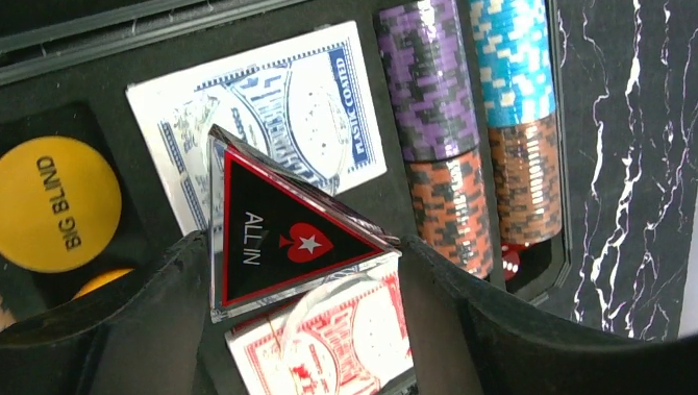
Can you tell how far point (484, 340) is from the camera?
77 millimeters
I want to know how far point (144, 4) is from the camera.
139 millimeters
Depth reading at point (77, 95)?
140 millimeters
